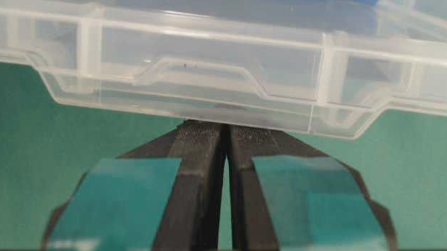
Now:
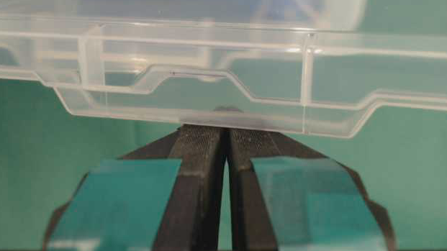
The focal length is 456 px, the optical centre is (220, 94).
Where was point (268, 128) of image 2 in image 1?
moved
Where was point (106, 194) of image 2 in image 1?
on the gripper
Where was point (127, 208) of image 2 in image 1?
on the gripper
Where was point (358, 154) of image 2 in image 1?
[444, 203]
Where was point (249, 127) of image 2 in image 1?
moved
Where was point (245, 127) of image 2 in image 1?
moved
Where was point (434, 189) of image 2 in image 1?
out of view
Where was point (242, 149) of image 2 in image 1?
on the gripper
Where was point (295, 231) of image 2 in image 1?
on the gripper
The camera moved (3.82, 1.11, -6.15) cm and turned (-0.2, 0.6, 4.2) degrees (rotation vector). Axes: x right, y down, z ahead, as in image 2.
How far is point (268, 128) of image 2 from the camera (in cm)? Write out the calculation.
Match in image 1: it moved, so can't triangulate
Estimated depth ≈ 11.9 cm
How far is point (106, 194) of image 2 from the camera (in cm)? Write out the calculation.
Match in image 1: it moves with the camera, so can't triangulate
Estimated depth ≈ 7.6 cm
